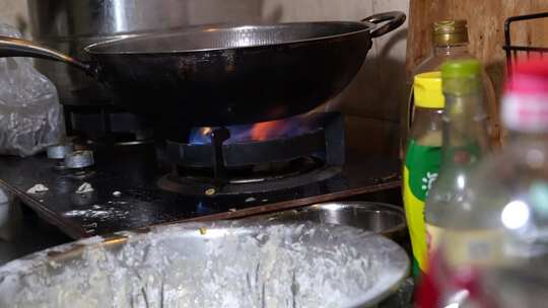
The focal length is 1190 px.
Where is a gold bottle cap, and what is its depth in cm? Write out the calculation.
Location: (450, 32)
Edges: (432, 32), (467, 31)
Span in the image = sqrt((467 - 432)^2 + (32 - 31)^2) = 35 px
Real span ≈ 3.3 cm
Depth = focal length * real span / span in the image = 1190 * 3.3 / 35 = 112.2 cm
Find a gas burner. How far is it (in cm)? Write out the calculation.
Location: (258, 155)
Edges: (160, 179), (343, 143)
Span in the image = sqrt((343 - 160)^2 + (179 - 143)^2) = 187 px
Real span ≈ 23.2 cm
Depth = focal length * real span / span in the image = 1190 * 23.2 / 187 = 147.6 cm
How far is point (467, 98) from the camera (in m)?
0.91
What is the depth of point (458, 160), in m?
0.96
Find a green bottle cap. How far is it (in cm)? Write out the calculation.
Location: (461, 77)
Edges: (441, 80), (479, 74)
Span in the image = sqrt((479 - 441)^2 + (80 - 74)^2) = 38 px
Real span ≈ 2.9 cm
Depth = focal length * real span / span in the image = 1190 * 2.9 / 38 = 90.8 cm
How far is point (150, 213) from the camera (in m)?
1.36
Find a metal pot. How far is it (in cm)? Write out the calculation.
Location: (350, 216)
Edges: (253, 218), (405, 222)
Span in the image = sqrt((405 - 253)^2 + (222 - 218)^2) = 152 px
Real span ≈ 16.7 cm
Depth = focal length * real span / span in the image = 1190 * 16.7 / 152 = 130.7 cm
